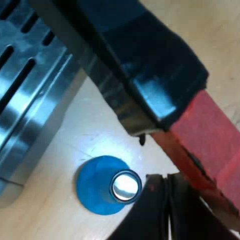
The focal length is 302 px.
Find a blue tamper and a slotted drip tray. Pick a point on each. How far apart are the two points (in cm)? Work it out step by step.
Blue tamper: at (104, 186), depth ≈ 21.5 cm
Slotted drip tray: at (26, 95), depth ≈ 20.5 cm
Difference in the image plane ≈ 8.1 cm
Depth difference = 21.5 - 20.5 = 1.0 cm
Distance = sqrt(difference in the image plane^2 + depth difference^2) = sqrt(8.1^2 + 1.0^2) = 8.2 cm
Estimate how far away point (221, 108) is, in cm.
33.2
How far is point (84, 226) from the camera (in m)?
0.258
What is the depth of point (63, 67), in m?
0.219
